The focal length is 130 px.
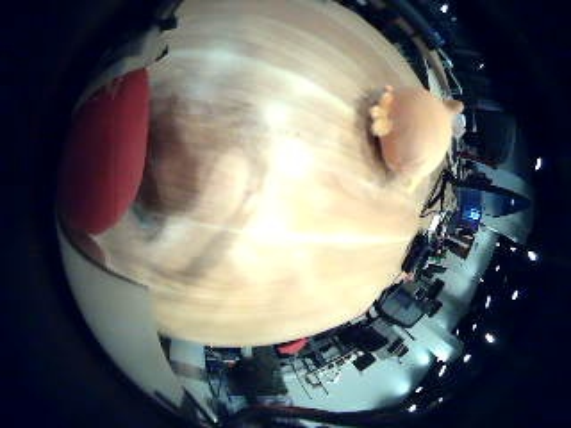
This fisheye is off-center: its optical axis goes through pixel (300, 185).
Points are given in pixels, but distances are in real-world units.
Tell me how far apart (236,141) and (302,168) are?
0.067 metres

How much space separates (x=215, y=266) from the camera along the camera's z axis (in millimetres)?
121

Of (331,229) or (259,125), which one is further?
(331,229)

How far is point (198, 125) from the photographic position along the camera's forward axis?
87 millimetres

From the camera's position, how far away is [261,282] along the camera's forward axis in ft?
0.489

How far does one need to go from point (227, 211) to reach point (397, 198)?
0.900 ft

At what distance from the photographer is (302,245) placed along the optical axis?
0.513 ft

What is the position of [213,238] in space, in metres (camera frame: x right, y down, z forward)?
(-0.085, 0.043, 0.115)

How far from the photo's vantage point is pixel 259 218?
12.8 cm

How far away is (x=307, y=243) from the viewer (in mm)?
159

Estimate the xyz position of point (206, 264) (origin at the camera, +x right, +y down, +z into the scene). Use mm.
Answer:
(-102, 77, 117)

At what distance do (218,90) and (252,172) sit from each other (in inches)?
3.24

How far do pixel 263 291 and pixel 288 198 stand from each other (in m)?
0.135

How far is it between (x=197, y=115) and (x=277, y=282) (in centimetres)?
20.9

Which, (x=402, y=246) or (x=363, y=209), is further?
(x=402, y=246)

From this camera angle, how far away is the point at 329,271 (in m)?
0.191

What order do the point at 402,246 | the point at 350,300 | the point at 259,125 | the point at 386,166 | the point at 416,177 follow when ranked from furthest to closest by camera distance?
the point at 402,246 → the point at 350,300 → the point at 386,166 → the point at 416,177 → the point at 259,125

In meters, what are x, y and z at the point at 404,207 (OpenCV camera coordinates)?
(0.230, 0.028, 0.239)

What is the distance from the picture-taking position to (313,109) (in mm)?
120

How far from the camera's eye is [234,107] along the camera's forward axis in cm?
9.5

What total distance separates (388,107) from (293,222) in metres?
0.168

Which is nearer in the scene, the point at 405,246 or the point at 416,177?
the point at 416,177

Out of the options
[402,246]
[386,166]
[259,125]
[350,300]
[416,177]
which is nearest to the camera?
[259,125]
